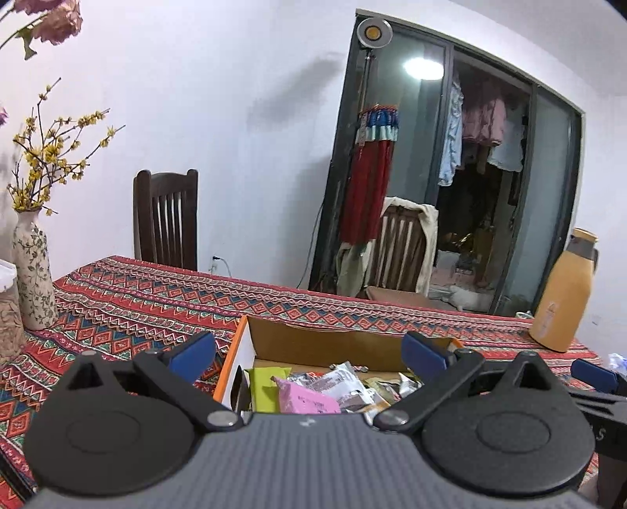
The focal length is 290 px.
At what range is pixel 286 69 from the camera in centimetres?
161.6

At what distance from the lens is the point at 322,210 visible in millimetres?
1872

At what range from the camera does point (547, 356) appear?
494 mm

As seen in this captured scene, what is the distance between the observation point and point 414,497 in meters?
0.035

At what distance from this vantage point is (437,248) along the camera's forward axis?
141.89 inches

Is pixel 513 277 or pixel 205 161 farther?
pixel 513 277

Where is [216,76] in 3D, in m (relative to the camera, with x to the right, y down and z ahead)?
(-0.413, -0.813, 1.060)

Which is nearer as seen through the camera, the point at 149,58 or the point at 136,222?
the point at 149,58

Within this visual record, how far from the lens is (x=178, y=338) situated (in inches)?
16.13

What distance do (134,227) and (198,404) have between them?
876 mm

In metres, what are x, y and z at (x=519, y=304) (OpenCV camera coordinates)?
(1.947, 0.402, 2.192)

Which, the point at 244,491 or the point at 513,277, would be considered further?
the point at 513,277

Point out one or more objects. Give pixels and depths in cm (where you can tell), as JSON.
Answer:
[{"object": "dark chair", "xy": [167, 217], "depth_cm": 92.0}, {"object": "pink packet", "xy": [310, 399], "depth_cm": 25.0}, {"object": "lime-green packet", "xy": [263, 382], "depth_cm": 28.6}, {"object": "open cardboard box", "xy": [314, 345], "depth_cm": 40.4}, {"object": "flowered vase", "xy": [33, 274]}]

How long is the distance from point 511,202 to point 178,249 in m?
3.758

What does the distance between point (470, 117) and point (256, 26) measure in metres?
2.245

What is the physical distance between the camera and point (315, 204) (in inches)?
74.48

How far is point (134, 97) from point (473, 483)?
881mm

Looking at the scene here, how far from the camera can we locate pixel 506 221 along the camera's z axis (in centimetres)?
313.4
